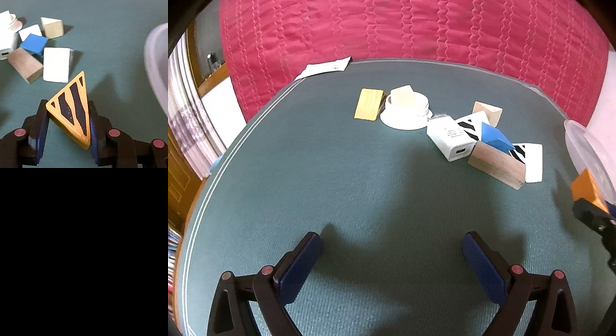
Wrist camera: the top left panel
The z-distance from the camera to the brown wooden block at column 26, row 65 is 0.181 m.
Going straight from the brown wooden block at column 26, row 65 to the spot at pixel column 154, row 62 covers 0.153 m.
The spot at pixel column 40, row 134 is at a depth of 0.078 m.
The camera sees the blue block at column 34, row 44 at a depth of 0.197 m.
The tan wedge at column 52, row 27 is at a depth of 0.219 m.
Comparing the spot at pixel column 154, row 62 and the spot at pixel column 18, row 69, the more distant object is the spot at pixel column 18, row 69.
